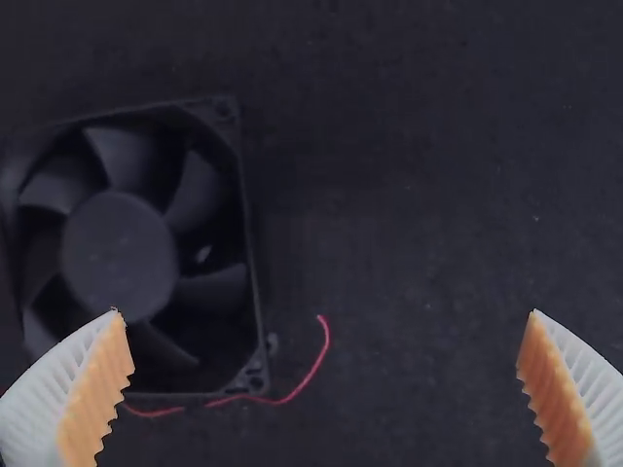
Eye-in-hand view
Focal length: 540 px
Operator: Which of the two, pixel [70, 161] or pixel [385, 447], is further from the camera? Reply in plain English.
Robot: I think pixel [385, 447].
Operator: What's the range from the camera to pixel [471, 330]? Reply in plain English.
Robot: The depth is 18.9cm.
Operator: Let me know whether pixel [227, 196] is farther from the camera than 9.4cm.
Robot: Yep.
Operator: Does pixel [443, 317] lie beyond 8cm of the camera?
Robot: Yep.
Operator: depth of pixel [305, 269]
Reply in plain English.
Robot: Around 18.6cm.
Operator: Tell me how far into the scene pixel [494, 288] sits, measured from the camera. Reply in plain English.
Robot: That's 18.5cm.
Operator: how far is it pixel [305, 269] to pixel [227, 196]
Reply in plain English.
Robot: Roughly 4.2cm.
